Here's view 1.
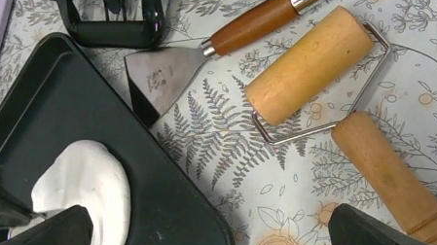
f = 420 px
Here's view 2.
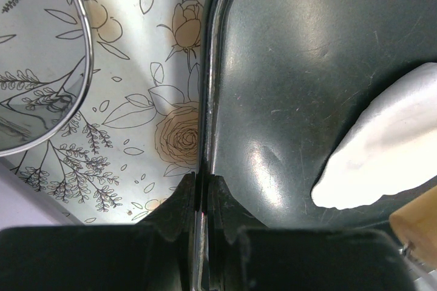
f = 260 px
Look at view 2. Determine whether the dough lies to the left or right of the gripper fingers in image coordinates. right
